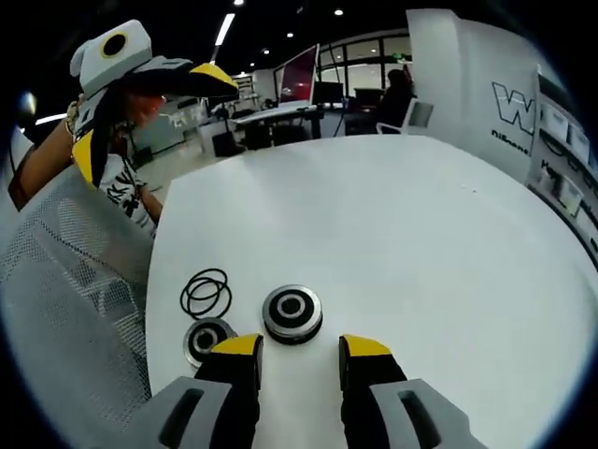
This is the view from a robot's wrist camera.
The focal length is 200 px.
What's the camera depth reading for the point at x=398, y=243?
Looks like 0.193 m.
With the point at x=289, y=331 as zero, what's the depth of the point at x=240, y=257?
The point at x=240, y=257 sits 0.080 m further back.
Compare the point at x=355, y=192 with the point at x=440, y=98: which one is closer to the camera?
It's the point at x=355, y=192.
